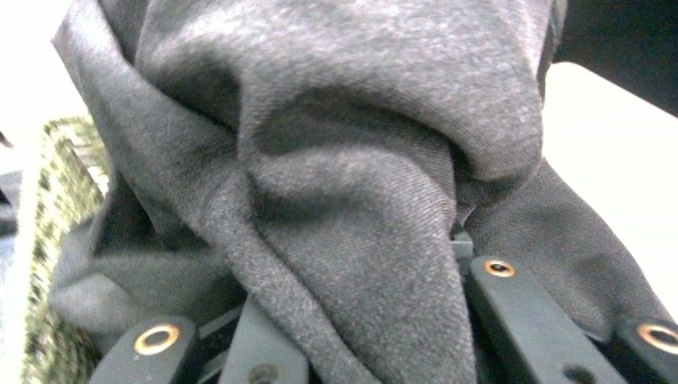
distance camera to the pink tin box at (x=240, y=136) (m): pink tin box not found
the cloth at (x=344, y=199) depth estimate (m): 0.066
